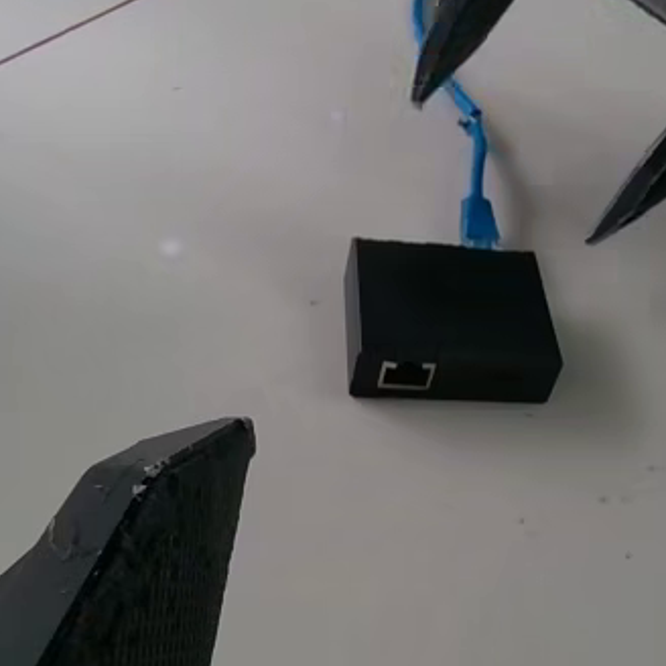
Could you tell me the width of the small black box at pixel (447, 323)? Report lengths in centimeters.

About 5.6 centimeters across.

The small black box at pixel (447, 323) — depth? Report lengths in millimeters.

Approximately 215 millimeters.

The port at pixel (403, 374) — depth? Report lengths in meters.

I'd estimate 0.213 meters.

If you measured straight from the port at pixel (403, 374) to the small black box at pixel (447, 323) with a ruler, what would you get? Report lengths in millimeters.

Looks like 18 millimeters.

